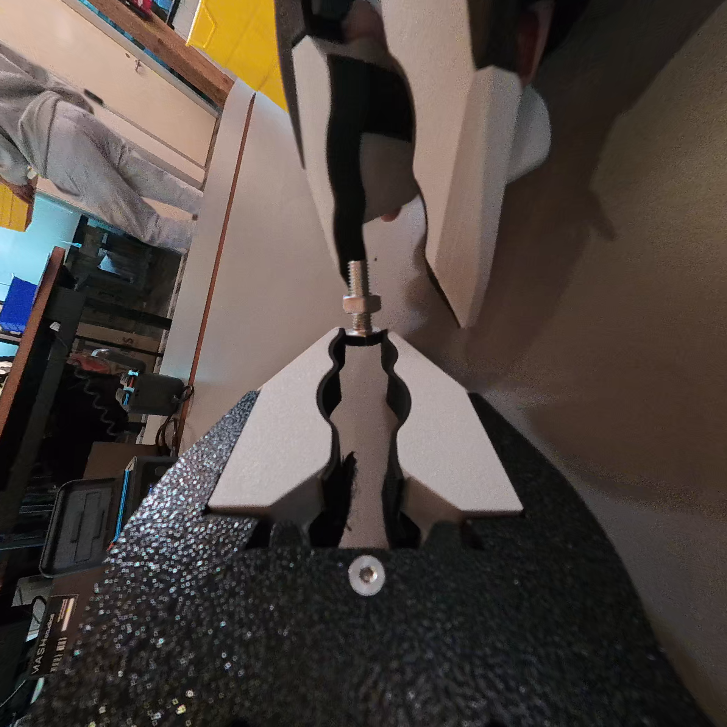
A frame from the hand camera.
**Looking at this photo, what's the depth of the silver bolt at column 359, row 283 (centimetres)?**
~13.2 centimetres.

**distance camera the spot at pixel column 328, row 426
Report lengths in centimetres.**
~8.2 centimetres.

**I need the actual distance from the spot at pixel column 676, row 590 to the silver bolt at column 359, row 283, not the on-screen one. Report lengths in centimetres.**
~13.3 centimetres.

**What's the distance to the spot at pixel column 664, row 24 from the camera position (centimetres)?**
~10.5 centimetres.

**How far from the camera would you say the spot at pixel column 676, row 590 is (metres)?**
~0.075 metres.

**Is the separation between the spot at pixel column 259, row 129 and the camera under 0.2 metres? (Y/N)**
N.

